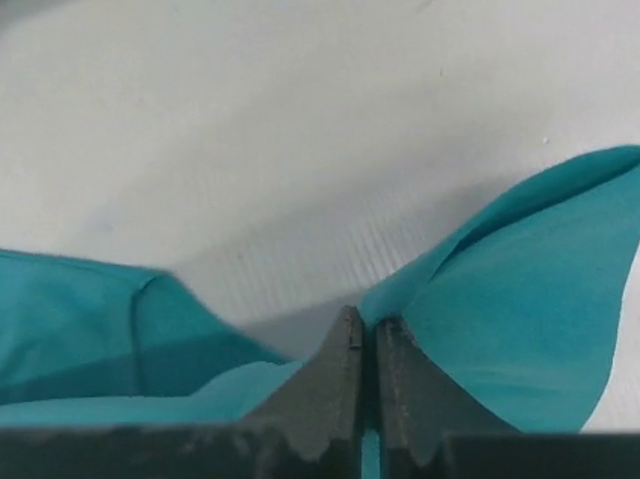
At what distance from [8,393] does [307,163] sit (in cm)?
21.8

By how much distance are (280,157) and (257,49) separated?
60 millimetres

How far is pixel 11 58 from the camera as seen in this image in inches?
14.42

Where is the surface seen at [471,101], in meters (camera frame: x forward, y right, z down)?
(0.287, 0.074, -0.068)

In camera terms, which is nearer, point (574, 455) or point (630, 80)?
point (574, 455)

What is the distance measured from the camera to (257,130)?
0.32 metres

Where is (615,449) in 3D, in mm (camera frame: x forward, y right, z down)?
(32, 17, 12)

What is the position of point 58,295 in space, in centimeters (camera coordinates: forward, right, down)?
(34.7, -14.8, 3.2)

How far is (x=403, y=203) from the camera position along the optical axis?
0.29m

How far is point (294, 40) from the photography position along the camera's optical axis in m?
0.31

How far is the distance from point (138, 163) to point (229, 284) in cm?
8.7

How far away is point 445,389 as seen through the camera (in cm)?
9.1

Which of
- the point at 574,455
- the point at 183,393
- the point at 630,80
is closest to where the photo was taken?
the point at 574,455

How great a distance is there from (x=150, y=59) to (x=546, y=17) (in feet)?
0.69

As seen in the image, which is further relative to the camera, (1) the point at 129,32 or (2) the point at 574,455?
(1) the point at 129,32

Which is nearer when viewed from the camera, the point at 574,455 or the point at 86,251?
the point at 574,455

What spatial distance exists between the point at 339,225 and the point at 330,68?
0.08 metres

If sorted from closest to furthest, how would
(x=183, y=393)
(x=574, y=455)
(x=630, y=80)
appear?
1. (x=574, y=455)
2. (x=630, y=80)
3. (x=183, y=393)

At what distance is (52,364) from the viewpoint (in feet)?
1.14

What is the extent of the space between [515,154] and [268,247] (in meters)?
0.13

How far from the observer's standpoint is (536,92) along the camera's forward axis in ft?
0.92

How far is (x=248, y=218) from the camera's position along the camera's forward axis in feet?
1.04

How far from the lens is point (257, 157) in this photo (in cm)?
31.7
